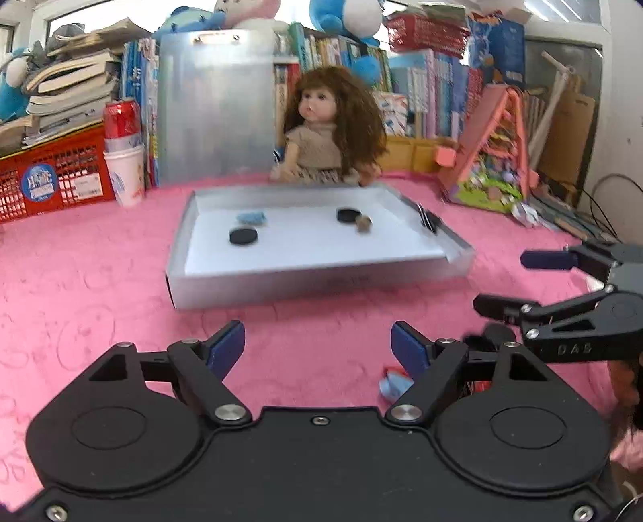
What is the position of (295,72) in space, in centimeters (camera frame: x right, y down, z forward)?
(-4.9, -35.1, 50.6)

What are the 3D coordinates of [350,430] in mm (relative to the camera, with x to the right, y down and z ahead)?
(6, 37, 55)

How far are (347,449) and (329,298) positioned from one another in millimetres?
211

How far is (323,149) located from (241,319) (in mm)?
356

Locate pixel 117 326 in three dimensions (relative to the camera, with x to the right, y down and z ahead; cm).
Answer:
(-17.0, 6.1, 20.4)

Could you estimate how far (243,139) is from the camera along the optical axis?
0.529m

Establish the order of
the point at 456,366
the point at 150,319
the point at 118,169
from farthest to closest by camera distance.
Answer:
the point at 118,169 > the point at 150,319 > the point at 456,366

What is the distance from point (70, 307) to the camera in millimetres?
210

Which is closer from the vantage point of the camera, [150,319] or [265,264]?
[150,319]

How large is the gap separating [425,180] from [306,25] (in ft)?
1.497

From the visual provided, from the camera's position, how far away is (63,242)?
0.314 m

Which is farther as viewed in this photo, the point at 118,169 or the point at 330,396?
the point at 118,169

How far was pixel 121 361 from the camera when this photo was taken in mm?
77

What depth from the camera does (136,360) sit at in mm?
76

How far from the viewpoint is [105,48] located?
337mm

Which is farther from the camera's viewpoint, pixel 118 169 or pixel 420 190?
pixel 420 190

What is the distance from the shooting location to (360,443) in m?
0.051

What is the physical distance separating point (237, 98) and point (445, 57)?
20.43 inches

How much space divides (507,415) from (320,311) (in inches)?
7.85

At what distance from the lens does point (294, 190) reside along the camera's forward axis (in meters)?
0.439

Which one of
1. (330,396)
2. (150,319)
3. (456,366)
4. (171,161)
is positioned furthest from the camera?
(171,161)

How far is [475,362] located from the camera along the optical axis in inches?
3.30

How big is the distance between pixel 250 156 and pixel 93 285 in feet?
1.257
